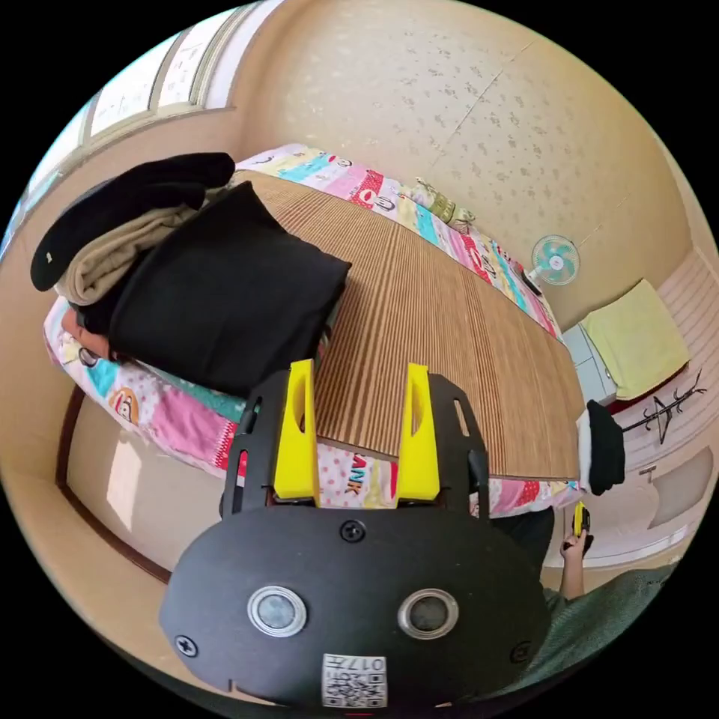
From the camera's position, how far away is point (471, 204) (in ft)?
4.476

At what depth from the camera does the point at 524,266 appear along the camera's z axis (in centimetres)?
166.4

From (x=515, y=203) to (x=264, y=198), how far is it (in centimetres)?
197.1

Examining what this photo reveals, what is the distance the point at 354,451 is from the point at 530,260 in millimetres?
2455

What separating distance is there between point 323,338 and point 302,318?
72 mm

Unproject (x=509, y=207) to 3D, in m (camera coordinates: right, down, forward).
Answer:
(1.291, -1.406, 1.263)

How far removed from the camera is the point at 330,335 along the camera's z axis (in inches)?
17.67

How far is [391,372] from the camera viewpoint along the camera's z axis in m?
0.489

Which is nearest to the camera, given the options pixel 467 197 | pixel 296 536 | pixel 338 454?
pixel 296 536

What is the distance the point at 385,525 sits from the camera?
0.156 ft

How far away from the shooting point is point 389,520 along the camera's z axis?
0.159ft

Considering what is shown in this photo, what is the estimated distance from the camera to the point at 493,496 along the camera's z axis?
1.349 feet

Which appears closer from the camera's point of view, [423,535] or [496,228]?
[423,535]

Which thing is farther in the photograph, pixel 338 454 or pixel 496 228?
pixel 496 228

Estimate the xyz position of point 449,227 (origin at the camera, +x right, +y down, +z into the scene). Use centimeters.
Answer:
(65.0, -105.2, 130.5)

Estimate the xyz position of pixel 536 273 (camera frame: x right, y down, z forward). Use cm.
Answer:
(162.7, -87.9, 146.4)

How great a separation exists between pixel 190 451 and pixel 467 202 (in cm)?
225.5

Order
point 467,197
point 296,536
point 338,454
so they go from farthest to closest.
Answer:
point 467,197, point 338,454, point 296,536

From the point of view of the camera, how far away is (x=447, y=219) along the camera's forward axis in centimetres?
129.8

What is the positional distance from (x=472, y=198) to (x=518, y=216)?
46.9 centimetres

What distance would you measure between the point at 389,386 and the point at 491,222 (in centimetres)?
200.6

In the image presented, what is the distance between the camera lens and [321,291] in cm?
38.6

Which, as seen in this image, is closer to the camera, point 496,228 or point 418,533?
point 418,533
